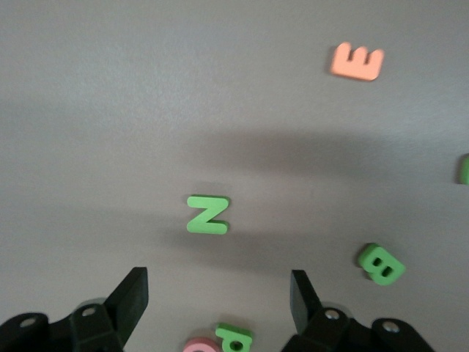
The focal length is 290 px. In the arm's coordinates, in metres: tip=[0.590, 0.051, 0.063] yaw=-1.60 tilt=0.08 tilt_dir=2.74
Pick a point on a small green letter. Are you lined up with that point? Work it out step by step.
Small green letter: pixel (202, 224)
Where the gripper would land: (226, 242)
Offset right in the picture ≈ -0.019 m
Offset up in the picture ≈ 0.017 m
Picture right, in the arm's axes = (cos(yaw), sin(yaw)) = (cos(-1.60), sin(-1.60)) = (-0.029, -1.000)
Picture up, in the arm's axes = (-sin(yaw), cos(yaw)) = (1.000, -0.029)
Move = offset right · picture right + offset up · picture up = -0.019 · (-0.029, -1.000) + 0.017 · (1.000, -0.029) = (0.018, 0.019) m
Goal = tip + move = (0.590, 0.051) + (0.018, 0.019) = (0.608, 0.070) m
Length of the move = √(0.018² + 0.019²) = 0.026 m
Lined up (within 0.02 m)? 0.026 ≥ 0.02, so no
